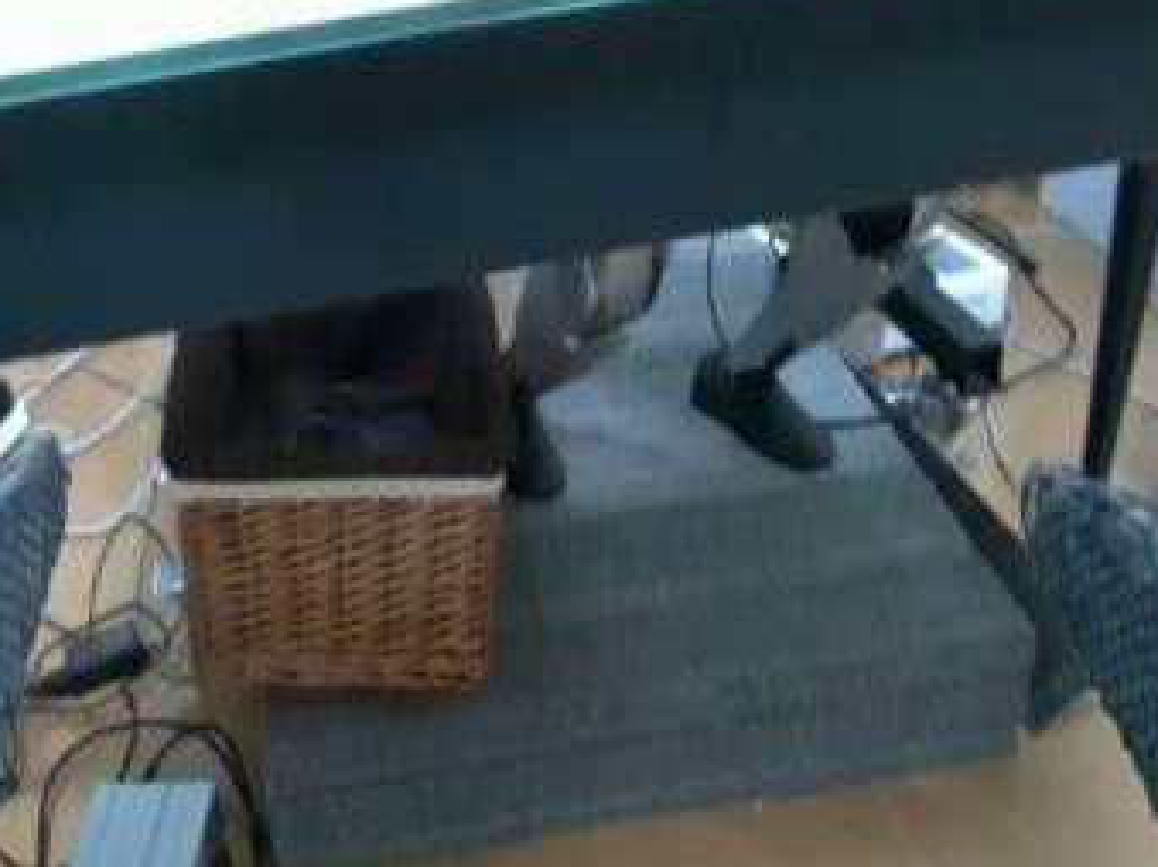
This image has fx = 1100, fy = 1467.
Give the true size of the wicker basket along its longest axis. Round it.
Roughly 29 cm.

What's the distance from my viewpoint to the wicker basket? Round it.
Roughly 103 cm.

